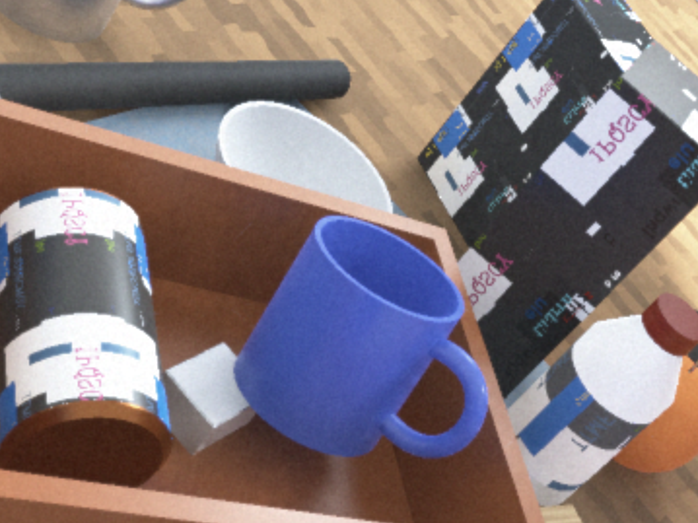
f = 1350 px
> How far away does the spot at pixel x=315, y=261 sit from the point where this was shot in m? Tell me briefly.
I'd estimate 0.575 m.
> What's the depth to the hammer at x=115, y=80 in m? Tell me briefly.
The depth is 0.719 m.
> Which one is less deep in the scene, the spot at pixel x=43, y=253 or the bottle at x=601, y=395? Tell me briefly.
The nearer one is the spot at pixel x=43, y=253.
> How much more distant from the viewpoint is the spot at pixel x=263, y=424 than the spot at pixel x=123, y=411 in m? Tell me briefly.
Roughly 0.129 m farther from the camera.
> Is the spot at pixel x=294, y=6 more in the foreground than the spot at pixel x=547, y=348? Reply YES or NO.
NO
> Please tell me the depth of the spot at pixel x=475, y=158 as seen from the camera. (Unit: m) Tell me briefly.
Roughly 0.839 m from the viewpoint.
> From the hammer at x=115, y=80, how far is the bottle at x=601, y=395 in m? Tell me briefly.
It comes to 0.302 m.
